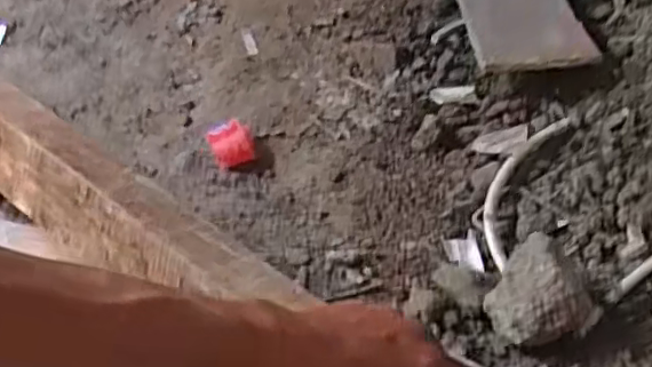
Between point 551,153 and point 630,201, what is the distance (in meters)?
0.092

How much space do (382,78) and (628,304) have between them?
374 millimetres

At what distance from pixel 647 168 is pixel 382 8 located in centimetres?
39.4

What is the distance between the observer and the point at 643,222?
24.05 inches

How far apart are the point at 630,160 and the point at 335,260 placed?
29.9 centimetres

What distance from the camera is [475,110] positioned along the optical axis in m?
0.757

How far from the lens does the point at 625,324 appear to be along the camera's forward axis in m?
0.558

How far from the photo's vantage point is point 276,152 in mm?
765

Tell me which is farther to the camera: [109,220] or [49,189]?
[49,189]

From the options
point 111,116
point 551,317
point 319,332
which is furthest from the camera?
point 111,116

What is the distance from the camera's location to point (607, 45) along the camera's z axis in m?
0.791

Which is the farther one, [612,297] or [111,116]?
[111,116]

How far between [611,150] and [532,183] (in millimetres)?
85

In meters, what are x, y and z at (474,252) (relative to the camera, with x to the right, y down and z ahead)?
(0.137, 0.064, 0.634)

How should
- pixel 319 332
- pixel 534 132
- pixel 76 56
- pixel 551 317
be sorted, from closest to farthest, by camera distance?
pixel 319 332
pixel 551 317
pixel 534 132
pixel 76 56

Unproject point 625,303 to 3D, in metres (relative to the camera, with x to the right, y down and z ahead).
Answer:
(0.251, 0.101, 0.574)

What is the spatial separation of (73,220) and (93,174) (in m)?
0.040

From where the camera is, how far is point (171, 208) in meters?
0.518

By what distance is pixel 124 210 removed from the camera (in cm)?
49.2

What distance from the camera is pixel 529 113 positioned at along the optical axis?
2.392 ft

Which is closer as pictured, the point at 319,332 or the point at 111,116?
the point at 319,332

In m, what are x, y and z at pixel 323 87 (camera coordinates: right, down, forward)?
(-0.003, -0.115, 0.816)

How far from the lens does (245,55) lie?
0.850 m
